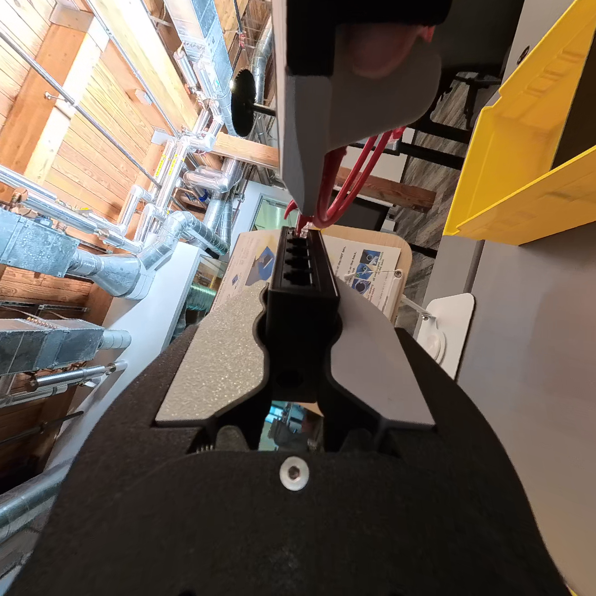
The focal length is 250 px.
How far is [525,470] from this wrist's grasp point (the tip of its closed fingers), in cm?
31.9

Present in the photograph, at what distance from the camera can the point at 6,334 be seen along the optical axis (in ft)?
5.156

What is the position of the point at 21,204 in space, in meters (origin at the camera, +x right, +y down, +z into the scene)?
(-1.671, -0.567, 1.510)

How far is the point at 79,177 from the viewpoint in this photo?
2388 millimetres

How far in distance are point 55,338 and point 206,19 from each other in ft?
9.652

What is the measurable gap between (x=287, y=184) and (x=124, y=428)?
0.105 meters

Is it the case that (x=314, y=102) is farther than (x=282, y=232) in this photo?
No

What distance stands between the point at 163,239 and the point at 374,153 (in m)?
2.998

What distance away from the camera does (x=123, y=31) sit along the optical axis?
1906 mm

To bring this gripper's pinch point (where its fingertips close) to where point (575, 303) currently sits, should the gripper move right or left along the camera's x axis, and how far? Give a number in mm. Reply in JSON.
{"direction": "right", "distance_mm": 291}

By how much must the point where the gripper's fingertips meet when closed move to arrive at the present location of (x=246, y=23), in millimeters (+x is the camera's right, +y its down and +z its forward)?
(-764, -4049, 3555)

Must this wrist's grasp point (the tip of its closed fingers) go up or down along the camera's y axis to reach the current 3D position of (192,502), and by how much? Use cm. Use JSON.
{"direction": "down", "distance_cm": 4.5}

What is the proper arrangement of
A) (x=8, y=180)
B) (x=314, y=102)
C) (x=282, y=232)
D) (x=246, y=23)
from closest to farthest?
(x=314, y=102) → (x=282, y=232) → (x=8, y=180) → (x=246, y=23)

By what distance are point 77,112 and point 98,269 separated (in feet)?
4.568

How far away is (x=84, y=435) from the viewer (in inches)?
106.30

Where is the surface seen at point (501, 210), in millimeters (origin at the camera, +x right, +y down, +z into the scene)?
(230, -99, 282)

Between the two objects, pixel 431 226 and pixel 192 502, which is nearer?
pixel 192 502

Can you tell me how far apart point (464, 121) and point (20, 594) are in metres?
3.851

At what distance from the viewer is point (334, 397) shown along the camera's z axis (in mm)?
70

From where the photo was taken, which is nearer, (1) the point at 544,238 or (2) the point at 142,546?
(2) the point at 142,546

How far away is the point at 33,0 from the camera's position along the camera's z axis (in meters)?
1.737

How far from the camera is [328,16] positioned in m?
0.068

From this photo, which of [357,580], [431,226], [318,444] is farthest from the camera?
[318,444]

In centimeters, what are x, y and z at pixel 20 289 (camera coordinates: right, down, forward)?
(-245.1, -7.5, 220.7)

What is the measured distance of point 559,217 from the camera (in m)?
0.273

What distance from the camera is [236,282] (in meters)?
0.602

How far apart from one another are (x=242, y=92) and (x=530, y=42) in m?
1.722
